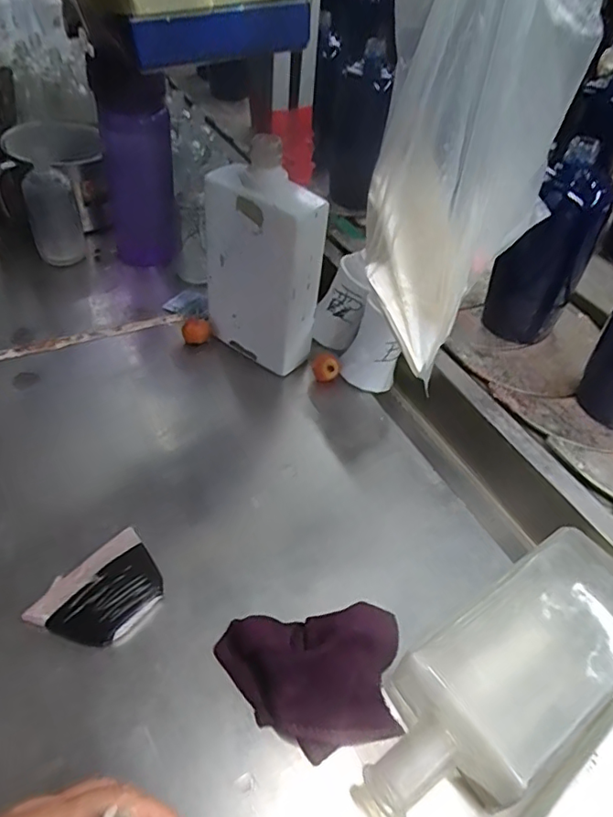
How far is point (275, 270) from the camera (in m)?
0.490
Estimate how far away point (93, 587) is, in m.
0.371
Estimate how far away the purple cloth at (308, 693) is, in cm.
33.5
